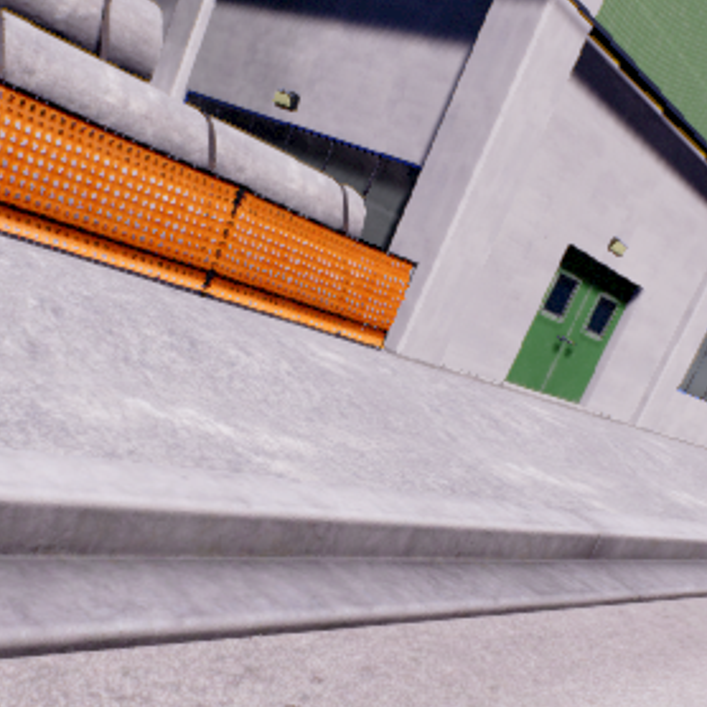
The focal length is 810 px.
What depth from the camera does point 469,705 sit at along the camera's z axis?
2821mm

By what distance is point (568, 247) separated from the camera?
1369 cm

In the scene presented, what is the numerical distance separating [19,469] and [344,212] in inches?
369

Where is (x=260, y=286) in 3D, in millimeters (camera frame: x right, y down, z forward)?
(-1052, -714, 9592)

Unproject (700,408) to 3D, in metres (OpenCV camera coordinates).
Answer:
(8.42, 1.42, 19.35)

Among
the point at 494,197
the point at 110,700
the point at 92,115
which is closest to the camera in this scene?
the point at 110,700

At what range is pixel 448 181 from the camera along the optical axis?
11334 mm

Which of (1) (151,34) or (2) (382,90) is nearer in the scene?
(2) (382,90)

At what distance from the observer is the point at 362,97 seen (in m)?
13.2

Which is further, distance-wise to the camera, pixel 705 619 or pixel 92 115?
pixel 92 115

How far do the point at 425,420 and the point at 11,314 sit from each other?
15.0 feet

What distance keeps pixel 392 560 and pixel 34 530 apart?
1.77 m

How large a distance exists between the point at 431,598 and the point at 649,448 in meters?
11.8

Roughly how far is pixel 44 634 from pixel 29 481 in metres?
0.52

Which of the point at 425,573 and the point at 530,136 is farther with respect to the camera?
the point at 530,136

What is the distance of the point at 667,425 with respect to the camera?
1853cm

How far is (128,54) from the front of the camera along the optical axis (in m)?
15.5

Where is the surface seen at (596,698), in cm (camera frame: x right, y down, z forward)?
(105, 149, 332)

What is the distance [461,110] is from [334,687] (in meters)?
9.97

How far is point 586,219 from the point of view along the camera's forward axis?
43.9ft

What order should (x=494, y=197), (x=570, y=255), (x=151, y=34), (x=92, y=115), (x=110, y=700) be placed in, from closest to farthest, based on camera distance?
(x=110, y=700)
(x=92, y=115)
(x=494, y=197)
(x=570, y=255)
(x=151, y=34)

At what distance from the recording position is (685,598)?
553 cm

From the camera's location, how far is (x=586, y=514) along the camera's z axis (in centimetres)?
544
